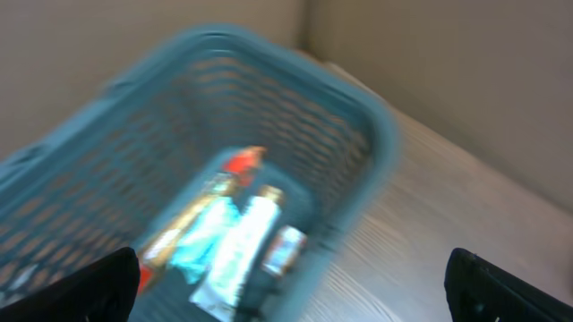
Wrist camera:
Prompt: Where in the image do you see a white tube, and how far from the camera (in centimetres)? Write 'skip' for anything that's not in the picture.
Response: column 248, row 243, 46.4 centimeters

